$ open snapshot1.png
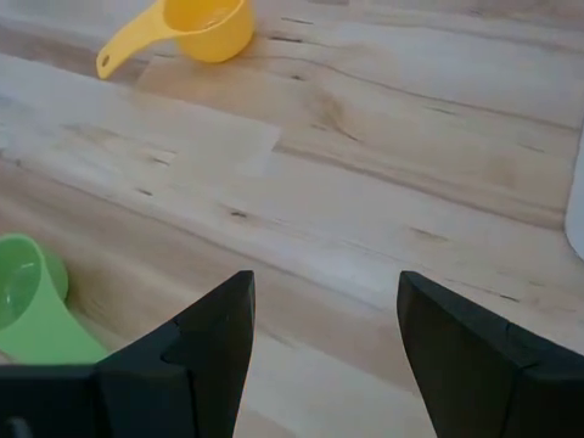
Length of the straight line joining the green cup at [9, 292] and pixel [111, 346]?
0.089 m.
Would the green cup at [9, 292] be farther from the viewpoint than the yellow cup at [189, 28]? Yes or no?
No.
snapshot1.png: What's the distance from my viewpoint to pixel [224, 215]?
0.270 m.
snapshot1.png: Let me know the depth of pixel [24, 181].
0.323 m.
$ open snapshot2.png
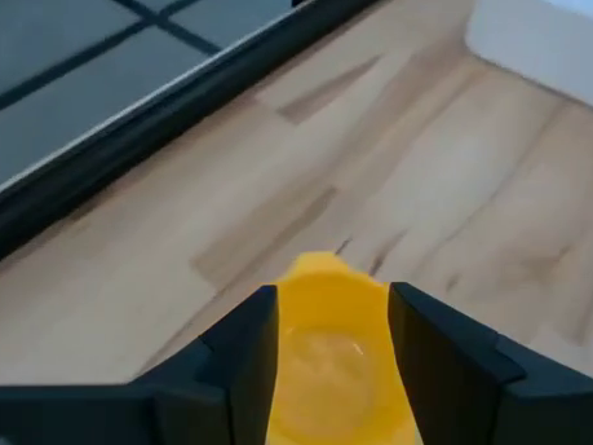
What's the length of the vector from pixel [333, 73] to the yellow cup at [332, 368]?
0.238 m.
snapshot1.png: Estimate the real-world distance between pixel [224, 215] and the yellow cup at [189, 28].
0.166 m.
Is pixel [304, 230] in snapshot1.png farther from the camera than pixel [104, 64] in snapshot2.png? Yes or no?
No.
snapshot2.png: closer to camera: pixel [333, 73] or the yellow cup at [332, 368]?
The yellow cup at [332, 368].
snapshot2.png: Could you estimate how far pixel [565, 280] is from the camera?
0.226 m.
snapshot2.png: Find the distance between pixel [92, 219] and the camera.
0.240 m.
